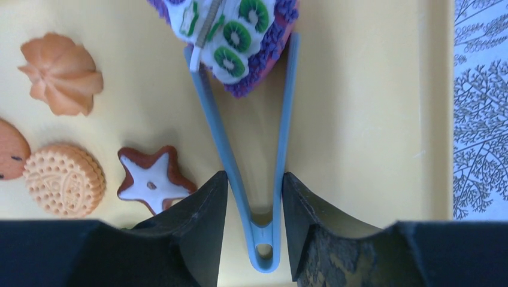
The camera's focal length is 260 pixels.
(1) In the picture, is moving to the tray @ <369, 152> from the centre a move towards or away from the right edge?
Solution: Towards
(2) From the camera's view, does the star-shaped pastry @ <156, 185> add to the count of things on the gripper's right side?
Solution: No
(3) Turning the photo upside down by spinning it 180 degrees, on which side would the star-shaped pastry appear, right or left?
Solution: Right
